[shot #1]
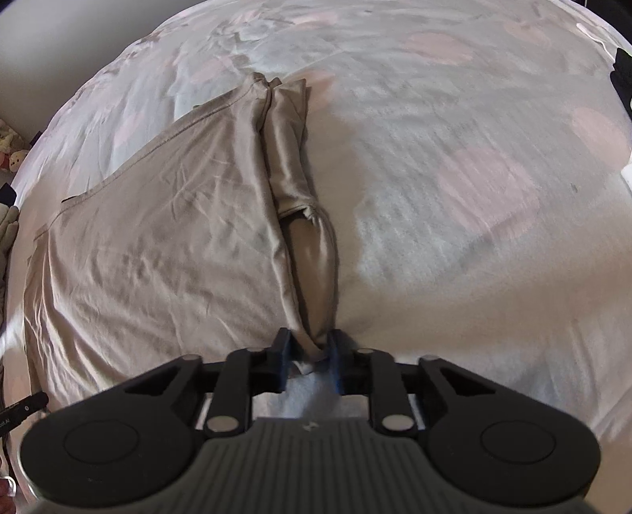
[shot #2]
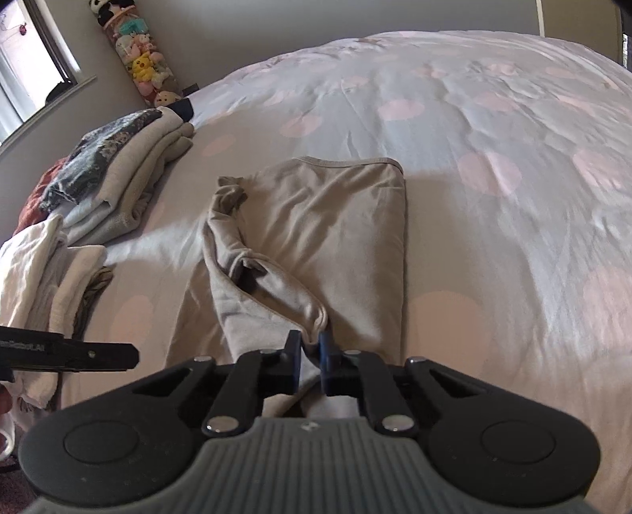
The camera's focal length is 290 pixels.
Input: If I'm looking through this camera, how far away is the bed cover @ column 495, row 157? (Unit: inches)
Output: 10.5 inches
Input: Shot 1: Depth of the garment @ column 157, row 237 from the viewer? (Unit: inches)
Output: 9.0 inches
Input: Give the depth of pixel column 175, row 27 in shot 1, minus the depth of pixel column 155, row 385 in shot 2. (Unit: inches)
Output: 20.0 inches
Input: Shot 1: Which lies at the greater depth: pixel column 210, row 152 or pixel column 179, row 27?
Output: Pixel column 179, row 27
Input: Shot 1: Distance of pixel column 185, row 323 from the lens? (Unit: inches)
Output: 7.4 inches
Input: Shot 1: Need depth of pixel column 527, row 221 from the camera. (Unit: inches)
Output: 5.9 inches
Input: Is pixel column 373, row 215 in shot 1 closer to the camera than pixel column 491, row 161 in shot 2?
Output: Yes
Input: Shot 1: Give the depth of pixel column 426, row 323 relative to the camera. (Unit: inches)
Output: 5.8 inches
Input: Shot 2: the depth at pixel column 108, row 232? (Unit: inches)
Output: 14.9 inches
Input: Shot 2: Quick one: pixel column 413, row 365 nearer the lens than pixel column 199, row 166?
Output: Yes
